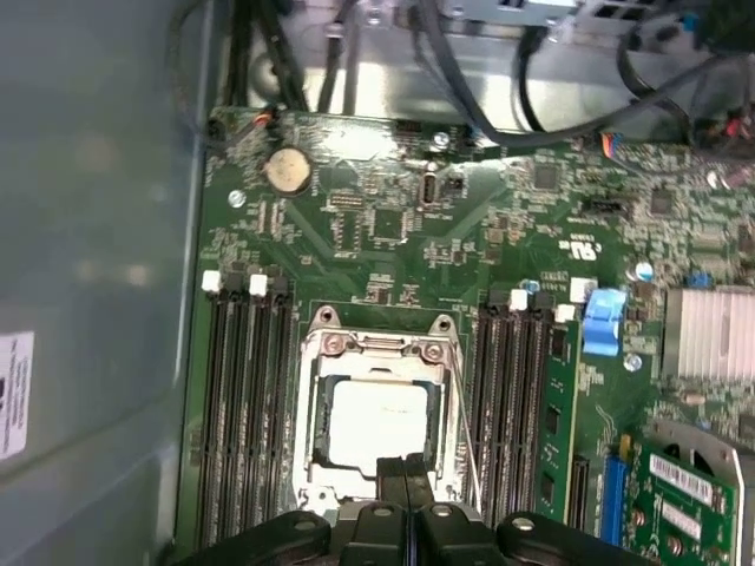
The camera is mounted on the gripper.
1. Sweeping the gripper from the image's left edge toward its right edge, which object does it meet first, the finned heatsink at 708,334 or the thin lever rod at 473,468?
the thin lever rod
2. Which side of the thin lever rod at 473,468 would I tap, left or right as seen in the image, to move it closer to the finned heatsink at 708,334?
left
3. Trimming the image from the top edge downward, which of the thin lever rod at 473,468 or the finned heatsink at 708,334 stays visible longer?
the thin lever rod
